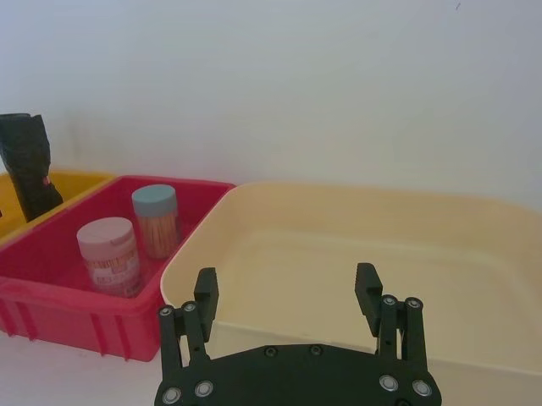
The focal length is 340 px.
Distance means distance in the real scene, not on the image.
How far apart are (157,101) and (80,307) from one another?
0.287 metres

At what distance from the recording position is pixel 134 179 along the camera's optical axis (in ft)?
1.553

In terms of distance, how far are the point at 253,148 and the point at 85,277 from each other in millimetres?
255

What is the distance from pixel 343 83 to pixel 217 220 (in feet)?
0.702

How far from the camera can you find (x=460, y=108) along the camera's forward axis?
373 millimetres

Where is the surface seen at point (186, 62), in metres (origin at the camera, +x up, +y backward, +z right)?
(0.174, -0.413, -0.105)

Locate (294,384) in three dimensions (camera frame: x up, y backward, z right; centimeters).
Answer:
(-5.5, -10.0, 0.7)

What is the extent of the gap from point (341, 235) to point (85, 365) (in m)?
0.314

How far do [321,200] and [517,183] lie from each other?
0.232m

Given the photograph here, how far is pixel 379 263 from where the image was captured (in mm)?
408

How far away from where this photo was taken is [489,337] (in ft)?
1.008

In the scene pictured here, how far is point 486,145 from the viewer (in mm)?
383

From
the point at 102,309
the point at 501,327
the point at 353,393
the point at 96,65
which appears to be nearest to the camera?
the point at 353,393

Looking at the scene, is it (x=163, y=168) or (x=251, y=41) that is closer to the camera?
(x=251, y=41)

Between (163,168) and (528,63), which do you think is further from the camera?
(163,168)

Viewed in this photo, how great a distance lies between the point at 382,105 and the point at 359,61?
0.185ft

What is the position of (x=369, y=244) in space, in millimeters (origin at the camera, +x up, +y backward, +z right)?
(-55, -436, 128)

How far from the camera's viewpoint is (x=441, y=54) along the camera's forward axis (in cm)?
35.4

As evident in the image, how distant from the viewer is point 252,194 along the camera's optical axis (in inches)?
17.21

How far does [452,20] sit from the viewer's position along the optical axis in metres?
0.340

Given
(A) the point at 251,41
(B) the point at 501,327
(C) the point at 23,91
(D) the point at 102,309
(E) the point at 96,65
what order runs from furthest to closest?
1. (C) the point at 23,91
2. (E) the point at 96,65
3. (A) the point at 251,41
4. (B) the point at 501,327
5. (D) the point at 102,309

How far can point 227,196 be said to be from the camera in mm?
403
